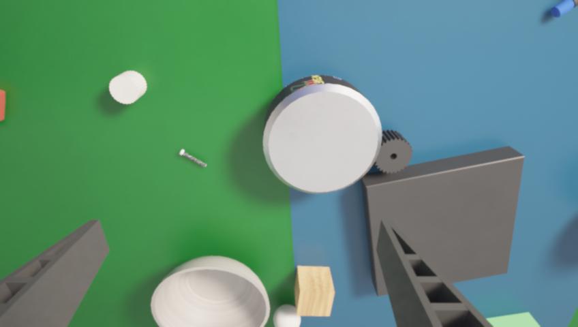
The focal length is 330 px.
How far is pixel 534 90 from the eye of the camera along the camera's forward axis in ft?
0.854

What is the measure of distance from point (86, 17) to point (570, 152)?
39.3 cm

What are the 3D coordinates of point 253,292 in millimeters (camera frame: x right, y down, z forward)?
(-35, 127, 328)

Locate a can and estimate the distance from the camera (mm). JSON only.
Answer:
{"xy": [321, 134], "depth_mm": 231}

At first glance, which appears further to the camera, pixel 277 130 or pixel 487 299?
pixel 487 299

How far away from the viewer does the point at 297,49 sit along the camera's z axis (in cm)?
23.8

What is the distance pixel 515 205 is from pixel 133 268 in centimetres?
35.2

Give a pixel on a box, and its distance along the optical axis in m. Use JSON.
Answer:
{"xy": [449, 212], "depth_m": 0.284}

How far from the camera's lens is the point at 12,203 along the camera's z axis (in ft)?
0.931

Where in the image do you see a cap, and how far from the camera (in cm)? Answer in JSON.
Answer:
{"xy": [127, 87], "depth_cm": 22.8}

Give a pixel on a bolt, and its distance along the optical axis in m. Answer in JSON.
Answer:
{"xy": [192, 158], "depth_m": 0.270}

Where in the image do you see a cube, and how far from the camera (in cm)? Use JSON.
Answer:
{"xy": [313, 291], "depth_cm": 30.5}

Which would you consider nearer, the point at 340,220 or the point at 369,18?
the point at 369,18

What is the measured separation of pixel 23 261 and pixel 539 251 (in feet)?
1.654

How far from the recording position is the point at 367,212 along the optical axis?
28.9 cm

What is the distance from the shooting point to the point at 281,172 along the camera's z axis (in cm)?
24.2

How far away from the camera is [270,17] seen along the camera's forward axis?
8.96 inches

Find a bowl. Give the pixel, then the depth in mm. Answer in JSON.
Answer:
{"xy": [210, 296], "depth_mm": 340}

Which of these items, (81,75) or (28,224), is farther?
(28,224)

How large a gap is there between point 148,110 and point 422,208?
234mm

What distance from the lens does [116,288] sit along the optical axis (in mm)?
334

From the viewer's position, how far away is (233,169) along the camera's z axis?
0.280 metres

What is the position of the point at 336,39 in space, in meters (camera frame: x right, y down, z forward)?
(0.033, -0.088, 0.236)
